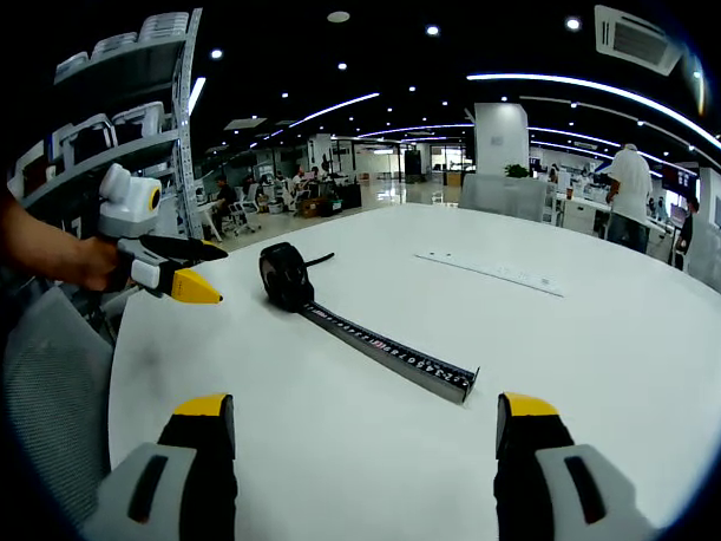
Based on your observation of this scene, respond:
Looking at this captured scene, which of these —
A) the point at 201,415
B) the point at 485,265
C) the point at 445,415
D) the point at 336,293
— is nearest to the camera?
the point at 201,415

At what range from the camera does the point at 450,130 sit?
5017mm

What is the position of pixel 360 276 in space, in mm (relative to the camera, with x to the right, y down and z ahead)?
(0, 11, 423)

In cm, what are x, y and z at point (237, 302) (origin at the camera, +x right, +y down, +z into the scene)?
(-19.9, 5.1, 36.8)

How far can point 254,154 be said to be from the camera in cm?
550.0

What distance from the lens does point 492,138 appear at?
4.371 metres

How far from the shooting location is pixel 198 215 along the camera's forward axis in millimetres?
917

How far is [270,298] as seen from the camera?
0.366 m

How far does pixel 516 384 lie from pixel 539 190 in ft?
3.500

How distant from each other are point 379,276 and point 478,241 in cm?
30.5

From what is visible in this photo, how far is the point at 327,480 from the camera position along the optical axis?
0.126 meters

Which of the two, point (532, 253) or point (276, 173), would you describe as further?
point (276, 173)

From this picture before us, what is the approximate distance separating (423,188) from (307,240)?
500.1cm

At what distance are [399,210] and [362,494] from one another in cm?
93.1

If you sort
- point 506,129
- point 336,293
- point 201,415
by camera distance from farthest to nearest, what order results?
1. point 506,129
2. point 336,293
3. point 201,415

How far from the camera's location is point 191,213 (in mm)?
888

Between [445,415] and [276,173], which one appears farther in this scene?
[276,173]

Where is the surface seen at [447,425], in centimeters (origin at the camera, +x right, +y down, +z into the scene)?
(6.8, 12.2, 16.0)

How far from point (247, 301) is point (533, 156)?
690.6 centimetres

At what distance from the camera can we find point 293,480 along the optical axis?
0.409 ft

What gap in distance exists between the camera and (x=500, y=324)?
268 millimetres

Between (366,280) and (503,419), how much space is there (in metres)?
0.339
